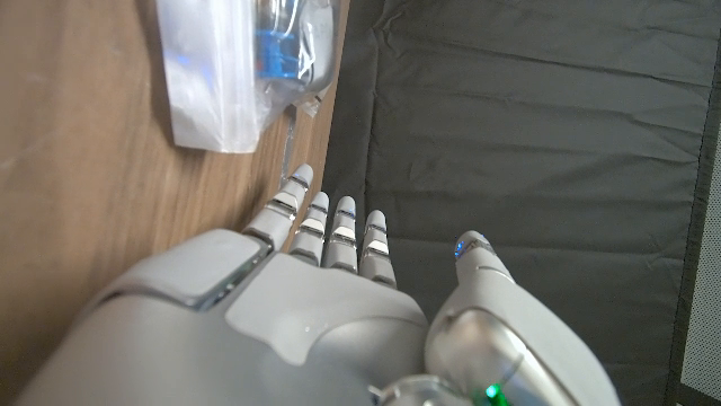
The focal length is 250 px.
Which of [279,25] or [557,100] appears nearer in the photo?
[279,25]

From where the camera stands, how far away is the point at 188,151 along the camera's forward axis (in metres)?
0.11

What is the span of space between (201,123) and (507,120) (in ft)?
1.95

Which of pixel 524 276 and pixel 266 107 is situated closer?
pixel 266 107

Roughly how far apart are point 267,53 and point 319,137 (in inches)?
12.27

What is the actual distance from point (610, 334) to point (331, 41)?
79.3 centimetres

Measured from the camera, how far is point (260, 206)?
198 millimetres

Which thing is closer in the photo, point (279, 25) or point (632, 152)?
point (279, 25)

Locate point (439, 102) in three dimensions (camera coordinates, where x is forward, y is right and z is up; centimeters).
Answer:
(52.5, 15.7, 21.2)

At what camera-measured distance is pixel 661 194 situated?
1.854 ft

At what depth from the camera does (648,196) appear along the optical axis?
56.3cm

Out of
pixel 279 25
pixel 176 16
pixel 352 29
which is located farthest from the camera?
pixel 352 29

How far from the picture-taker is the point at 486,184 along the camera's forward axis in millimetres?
535

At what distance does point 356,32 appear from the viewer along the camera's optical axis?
511 millimetres

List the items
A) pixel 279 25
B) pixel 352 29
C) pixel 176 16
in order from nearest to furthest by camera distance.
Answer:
pixel 176 16 < pixel 279 25 < pixel 352 29

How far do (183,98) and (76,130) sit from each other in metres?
0.03

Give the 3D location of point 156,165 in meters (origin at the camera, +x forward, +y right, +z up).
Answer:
(0.090, -0.075, 0.016)

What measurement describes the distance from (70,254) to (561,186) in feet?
2.30

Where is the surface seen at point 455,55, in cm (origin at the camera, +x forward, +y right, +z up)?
(52.5, 19.0, 30.2)

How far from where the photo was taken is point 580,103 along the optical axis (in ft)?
1.79

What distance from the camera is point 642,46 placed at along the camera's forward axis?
552mm

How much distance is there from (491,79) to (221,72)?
585 mm

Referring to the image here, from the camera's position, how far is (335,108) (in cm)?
51.0
